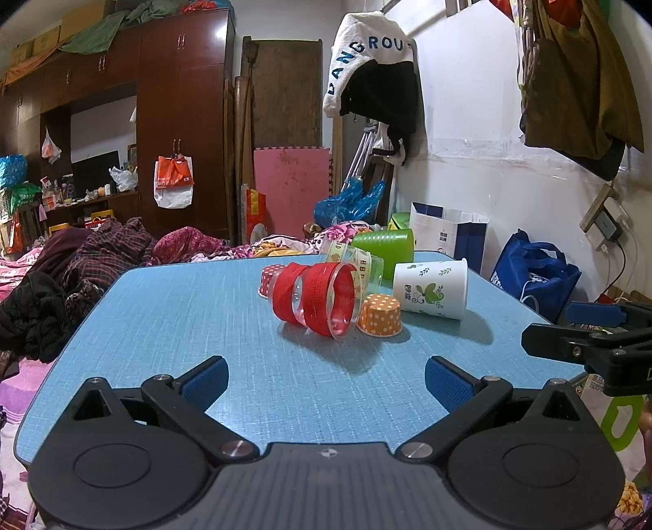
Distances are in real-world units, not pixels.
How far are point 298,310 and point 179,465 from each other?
0.762 ft

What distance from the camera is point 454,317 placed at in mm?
308

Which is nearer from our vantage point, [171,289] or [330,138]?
[171,289]

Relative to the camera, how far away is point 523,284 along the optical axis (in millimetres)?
626

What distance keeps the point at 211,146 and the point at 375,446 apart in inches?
100.98

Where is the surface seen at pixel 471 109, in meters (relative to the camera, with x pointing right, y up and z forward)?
(0.548, 0.679, 0.894)

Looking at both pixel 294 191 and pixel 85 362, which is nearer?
pixel 85 362

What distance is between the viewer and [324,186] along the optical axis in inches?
113.24

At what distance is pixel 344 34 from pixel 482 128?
775 millimetres

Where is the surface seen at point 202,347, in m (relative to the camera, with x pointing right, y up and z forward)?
(-0.117, -0.054, 0.268)

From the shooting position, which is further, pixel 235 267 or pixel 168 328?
pixel 235 267

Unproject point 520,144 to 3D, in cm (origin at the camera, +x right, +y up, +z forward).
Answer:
(59.7, 44.5, 70.9)

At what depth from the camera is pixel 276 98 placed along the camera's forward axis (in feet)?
8.172

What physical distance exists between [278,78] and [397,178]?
1.846m

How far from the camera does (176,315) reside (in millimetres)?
317

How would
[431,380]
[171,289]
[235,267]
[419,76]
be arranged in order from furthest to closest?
[419,76] → [235,267] → [171,289] → [431,380]

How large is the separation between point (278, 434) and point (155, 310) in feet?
0.772

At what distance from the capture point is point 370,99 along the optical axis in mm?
1183

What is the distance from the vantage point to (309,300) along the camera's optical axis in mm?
263

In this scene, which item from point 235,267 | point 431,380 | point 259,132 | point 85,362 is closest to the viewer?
point 431,380

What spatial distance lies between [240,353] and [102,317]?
0.668ft

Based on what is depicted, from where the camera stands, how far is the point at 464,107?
932mm

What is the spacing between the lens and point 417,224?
94.6 centimetres
